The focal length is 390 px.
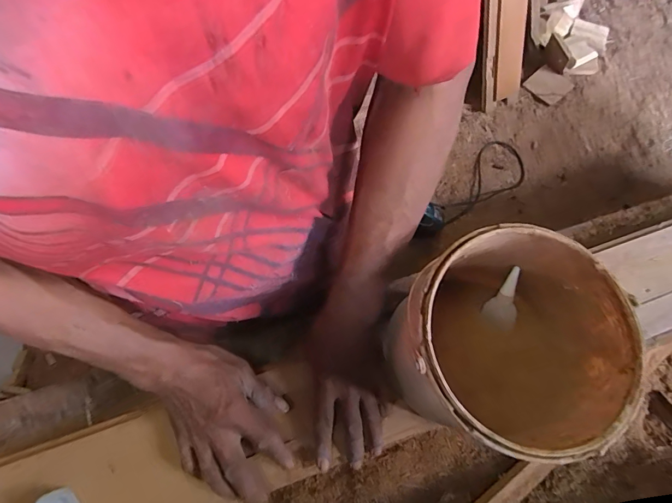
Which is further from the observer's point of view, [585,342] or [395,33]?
[585,342]

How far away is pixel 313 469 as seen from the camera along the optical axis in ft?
1.43

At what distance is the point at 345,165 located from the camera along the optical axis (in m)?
0.43

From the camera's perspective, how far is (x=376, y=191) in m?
0.34

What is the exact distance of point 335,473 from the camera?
34.07 inches

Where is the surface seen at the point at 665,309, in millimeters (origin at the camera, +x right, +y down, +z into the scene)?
(449, 79, 526)

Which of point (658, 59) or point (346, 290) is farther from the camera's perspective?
point (658, 59)

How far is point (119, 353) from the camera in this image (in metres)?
0.36

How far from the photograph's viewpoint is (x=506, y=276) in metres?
0.42

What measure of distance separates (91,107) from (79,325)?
252 mm

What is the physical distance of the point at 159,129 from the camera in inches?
7.58

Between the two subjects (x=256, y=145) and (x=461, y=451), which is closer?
(x=256, y=145)

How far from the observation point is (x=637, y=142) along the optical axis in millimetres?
1584

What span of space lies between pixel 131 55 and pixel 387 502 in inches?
35.74

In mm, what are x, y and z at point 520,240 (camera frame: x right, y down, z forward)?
(167, -10, 350)

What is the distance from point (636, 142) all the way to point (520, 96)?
50.8 cm

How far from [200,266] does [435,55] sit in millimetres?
258

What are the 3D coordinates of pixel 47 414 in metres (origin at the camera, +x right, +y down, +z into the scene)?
(-0.372, 0.210, 0.497)

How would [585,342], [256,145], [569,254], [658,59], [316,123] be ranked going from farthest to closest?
[658,59], [585,342], [569,254], [316,123], [256,145]

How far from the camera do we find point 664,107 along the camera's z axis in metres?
1.58

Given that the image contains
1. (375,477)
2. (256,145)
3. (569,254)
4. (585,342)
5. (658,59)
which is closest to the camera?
(256,145)

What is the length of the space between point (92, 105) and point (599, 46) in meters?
2.13
